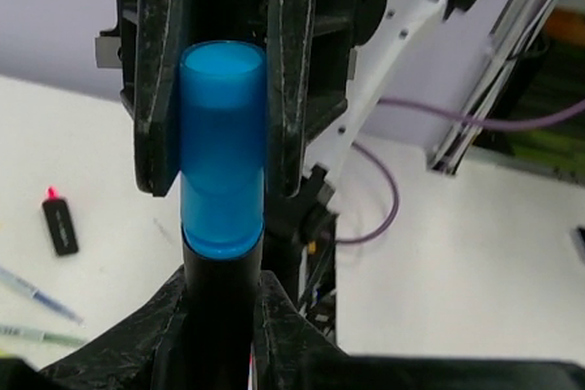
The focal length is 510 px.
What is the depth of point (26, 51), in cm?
75.7
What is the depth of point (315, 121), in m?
0.134
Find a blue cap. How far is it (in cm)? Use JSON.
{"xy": [222, 73], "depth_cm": 8.1}
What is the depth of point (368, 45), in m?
0.456
